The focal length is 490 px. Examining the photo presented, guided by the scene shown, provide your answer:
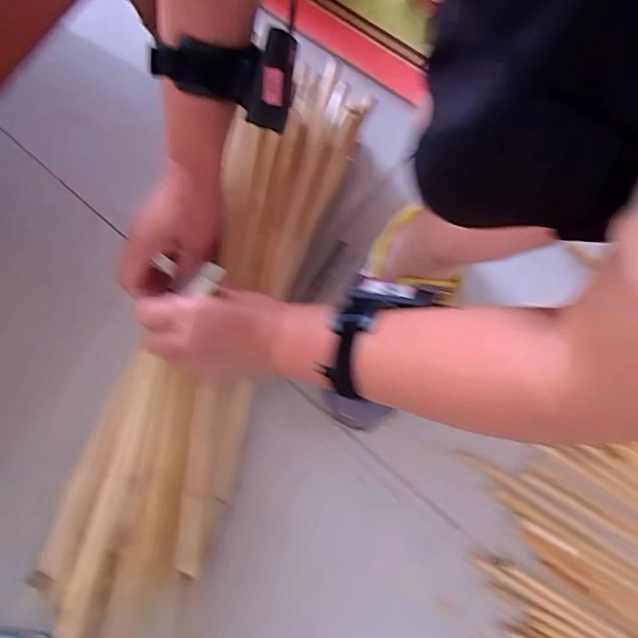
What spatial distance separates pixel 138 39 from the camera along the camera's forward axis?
2.292 ft

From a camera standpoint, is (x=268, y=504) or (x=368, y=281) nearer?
(x=368, y=281)

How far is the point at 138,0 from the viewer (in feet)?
1.819

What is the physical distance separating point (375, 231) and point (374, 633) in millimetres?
510

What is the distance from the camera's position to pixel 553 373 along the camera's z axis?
0.232m

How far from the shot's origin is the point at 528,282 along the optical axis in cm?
52.0

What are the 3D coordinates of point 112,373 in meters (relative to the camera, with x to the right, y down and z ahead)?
(-0.358, 0.095, 0.856)

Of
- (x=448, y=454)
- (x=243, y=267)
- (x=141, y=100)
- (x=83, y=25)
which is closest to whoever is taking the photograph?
(x=243, y=267)

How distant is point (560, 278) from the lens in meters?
0.499

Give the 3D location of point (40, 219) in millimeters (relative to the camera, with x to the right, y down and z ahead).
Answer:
(-375, -135, 662)

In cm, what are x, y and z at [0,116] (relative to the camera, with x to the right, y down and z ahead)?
(-36.2, -23.1, 55.7)

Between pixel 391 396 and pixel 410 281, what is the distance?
0.155 meters

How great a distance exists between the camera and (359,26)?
0.597 meters

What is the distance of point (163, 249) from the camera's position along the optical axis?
0.405 m

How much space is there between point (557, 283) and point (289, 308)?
0.994ft

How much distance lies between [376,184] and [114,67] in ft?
1.369

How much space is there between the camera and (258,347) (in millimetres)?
373

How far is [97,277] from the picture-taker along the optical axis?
0.770 meters

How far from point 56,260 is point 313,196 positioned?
1.376ft

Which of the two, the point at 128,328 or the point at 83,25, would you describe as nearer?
the point at 83,25

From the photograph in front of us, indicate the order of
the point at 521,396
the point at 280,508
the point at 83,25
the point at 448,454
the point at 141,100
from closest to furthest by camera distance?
the point at 521,396 < the point at 448,454 < the point at 280,508 < the point at 83,25 < the point at 141,100

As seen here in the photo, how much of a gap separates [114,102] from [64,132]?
0.093 meters
